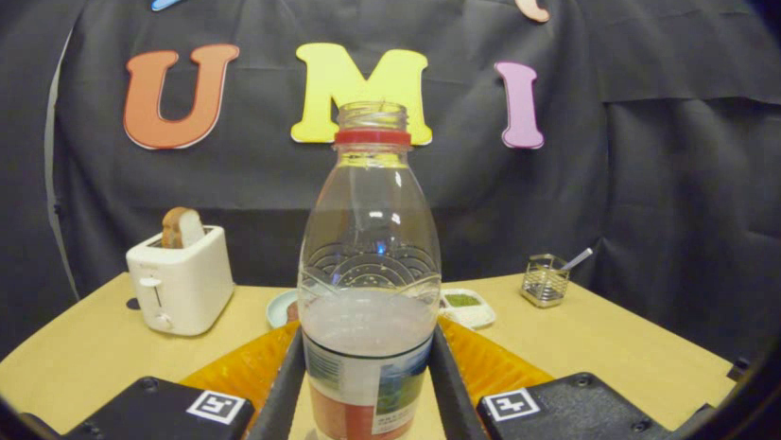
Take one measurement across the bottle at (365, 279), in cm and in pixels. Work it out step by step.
True size ≈ 5.0 cm
Edges: (299, 279), (440, 279)
Apparent size = 440 - 299 = 141 px
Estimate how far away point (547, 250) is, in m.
0.85
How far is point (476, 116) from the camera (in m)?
0.76
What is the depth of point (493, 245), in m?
0.80
